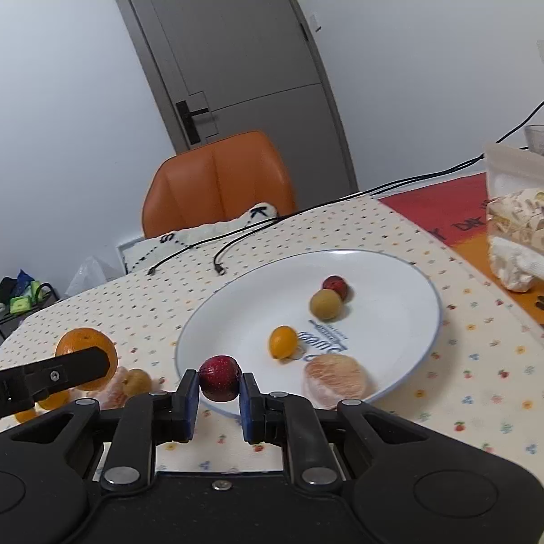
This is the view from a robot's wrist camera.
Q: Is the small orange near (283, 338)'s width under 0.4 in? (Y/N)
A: N
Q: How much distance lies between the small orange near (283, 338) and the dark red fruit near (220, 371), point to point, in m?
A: 0.128
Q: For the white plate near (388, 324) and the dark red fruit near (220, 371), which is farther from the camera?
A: white plate
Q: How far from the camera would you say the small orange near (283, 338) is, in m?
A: 0.253
